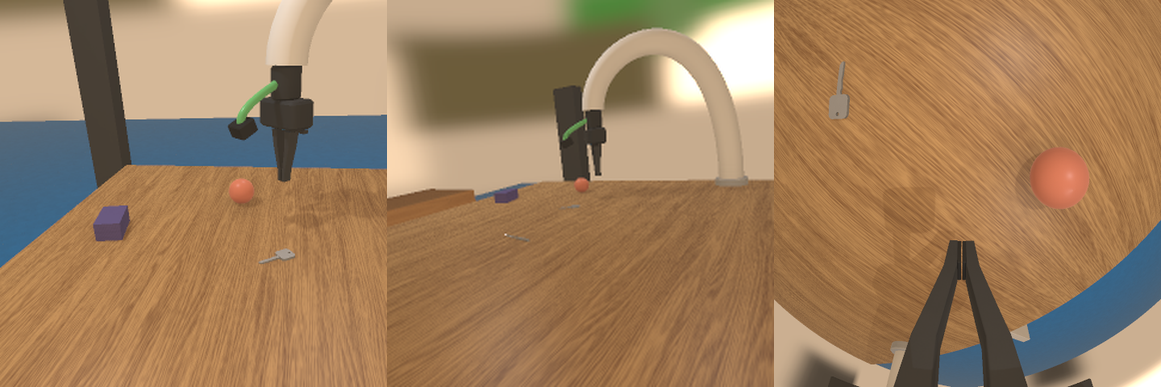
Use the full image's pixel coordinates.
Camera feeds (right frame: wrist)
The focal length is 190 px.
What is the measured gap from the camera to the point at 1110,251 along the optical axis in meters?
0.20

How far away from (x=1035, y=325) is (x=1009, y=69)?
222.4cm

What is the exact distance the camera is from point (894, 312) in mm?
254

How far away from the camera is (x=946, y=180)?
0.17 metres

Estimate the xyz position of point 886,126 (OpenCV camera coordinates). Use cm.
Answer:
(-7.1, -5.8, 14.8)

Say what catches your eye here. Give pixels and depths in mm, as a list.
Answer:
- ball [1060, 177]: 117 mm
- key [839, 99]: 133 mm

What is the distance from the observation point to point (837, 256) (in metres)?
0.21

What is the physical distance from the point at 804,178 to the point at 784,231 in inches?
5.26

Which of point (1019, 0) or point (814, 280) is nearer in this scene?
point (1019, 0)

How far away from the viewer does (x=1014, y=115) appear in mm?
145

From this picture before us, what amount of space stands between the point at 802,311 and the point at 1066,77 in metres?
0.74

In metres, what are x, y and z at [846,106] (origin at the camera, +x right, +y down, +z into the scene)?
(-0.111, -0.080, 0.136)

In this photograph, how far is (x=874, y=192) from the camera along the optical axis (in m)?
0.17

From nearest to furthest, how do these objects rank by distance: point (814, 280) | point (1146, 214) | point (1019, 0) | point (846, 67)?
1. point (1019, 0)
2. point (846, 67)
3. point (1146, 214)
4. point (814, 280)

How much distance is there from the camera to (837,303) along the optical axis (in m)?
0.26

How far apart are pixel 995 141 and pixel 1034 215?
83mm

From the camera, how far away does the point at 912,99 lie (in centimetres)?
14.0

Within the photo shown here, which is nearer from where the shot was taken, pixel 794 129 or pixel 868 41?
pixel 868 41
